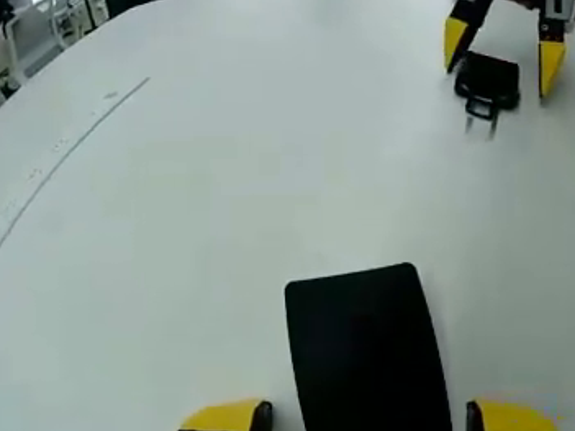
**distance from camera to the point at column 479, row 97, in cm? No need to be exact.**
approximately 21 cm

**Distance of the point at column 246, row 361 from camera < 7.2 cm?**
no

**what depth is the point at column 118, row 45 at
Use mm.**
approximately 530 mm

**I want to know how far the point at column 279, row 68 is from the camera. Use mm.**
approximately 305 mm

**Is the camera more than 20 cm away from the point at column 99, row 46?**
yes

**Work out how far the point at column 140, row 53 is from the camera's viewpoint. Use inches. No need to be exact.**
approximately 18 in

